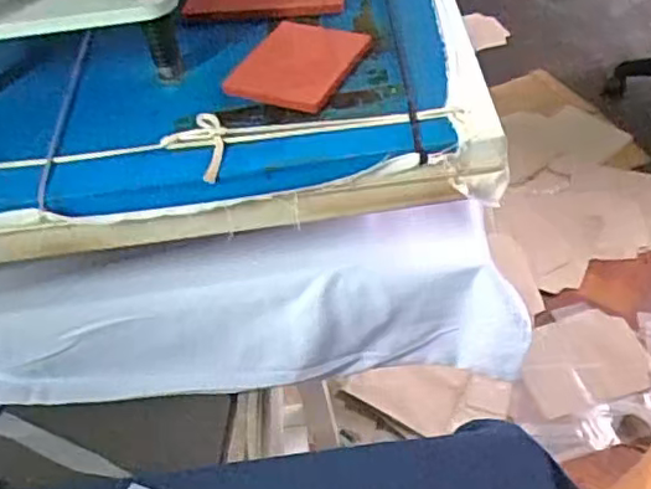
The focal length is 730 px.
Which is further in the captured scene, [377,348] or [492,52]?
[492,52]

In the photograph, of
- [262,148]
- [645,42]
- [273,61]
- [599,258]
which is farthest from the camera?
[645,42]

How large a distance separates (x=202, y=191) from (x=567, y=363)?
1.153 m

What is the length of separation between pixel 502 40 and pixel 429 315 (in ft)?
6.064

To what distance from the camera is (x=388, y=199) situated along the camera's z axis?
0.492 m

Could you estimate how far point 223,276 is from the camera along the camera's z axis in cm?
57.2

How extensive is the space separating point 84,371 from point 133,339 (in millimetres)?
55

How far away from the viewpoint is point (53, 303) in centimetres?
58.1

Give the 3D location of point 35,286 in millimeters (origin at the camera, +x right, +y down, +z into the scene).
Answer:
(-223, 32, 581)

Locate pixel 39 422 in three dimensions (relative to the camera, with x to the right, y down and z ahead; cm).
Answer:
(-23.0, 14.3, 60.6)

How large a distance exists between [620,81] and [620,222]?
0.475 metres

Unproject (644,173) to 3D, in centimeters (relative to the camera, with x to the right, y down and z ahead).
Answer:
(80.6, -18.1, 178.4)

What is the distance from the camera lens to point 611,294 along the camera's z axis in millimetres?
1568

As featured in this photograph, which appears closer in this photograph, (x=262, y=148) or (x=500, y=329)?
(x=262, y=148)

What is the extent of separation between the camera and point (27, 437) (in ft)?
1.976

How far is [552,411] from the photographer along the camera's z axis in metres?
1.385

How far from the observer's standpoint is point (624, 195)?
5.734ft

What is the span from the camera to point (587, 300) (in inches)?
61.40

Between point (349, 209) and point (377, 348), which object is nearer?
point (349, 209)

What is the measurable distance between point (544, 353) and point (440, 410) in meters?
0.257

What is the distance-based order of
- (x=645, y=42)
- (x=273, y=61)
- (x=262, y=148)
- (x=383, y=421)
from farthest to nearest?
1. (x=645, y=42)
2. (x=383, y=421)
3. (x=273, y=61)
4. (x=262, y=148)

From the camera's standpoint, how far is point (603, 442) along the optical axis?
1322 millimetres

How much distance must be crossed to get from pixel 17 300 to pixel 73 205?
0.465 feet
